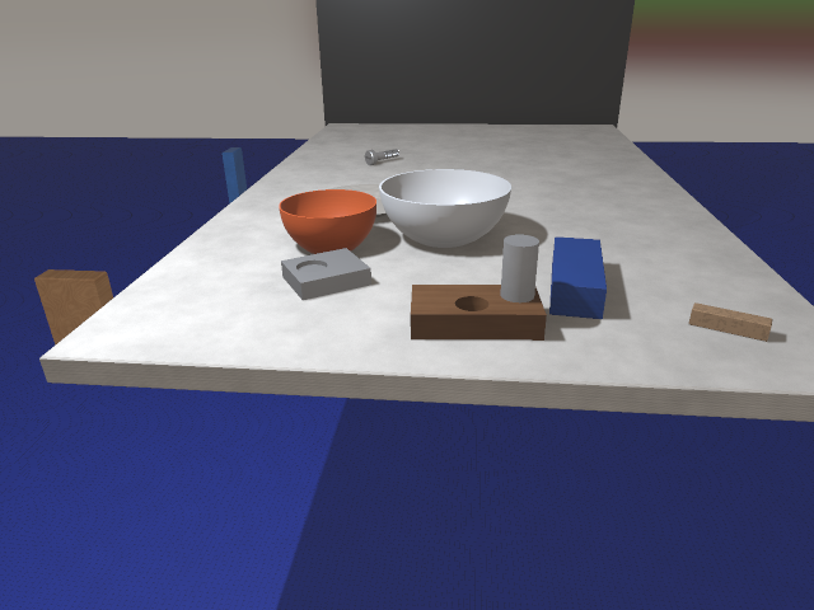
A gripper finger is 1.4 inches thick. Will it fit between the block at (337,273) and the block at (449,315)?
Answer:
Yep.
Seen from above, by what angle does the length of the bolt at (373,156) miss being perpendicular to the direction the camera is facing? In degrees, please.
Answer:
39°.
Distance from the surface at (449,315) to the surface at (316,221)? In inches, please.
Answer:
9.8 inches.
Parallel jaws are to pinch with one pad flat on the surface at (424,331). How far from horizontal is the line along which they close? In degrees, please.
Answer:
0°.
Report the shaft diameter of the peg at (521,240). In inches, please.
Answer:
1.3 inches.
